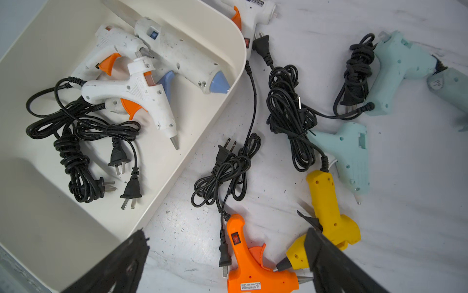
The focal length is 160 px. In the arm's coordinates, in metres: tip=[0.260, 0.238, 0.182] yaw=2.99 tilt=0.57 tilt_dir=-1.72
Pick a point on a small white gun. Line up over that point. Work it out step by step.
Small white gun: at (251, 12)
Going straight down, the gripper lands at: (229, 195)
Offset right in the image: about 0.035 m
Offset up in the image: about 0.274 m
Image right, in the arm's axes = (cos(yaw), sin(yaw)) = (cos(2.99), sin(2.99)) = (-0.989, 0.151)
Image up, in the arm's axes = (-sin(yaw), cos(yaw)) = (-0.151, -0.989)
Move = offset right * image right + offset up * image up = 0.035 * (-0.989, 0.151) + 0.274 * (-0.151, -0.989) = (-0.076, -0.266) m
Target = tip + move = (0.260, 0.238) + (-0.076, -0.266) = (0.184, -0.028) m
Length of the move = sqrt((-0.076)^2 + (-0.266)^2) = 0.277 m
Already lined up (within 0.02 m)? 0.277 >= 0.02, so no
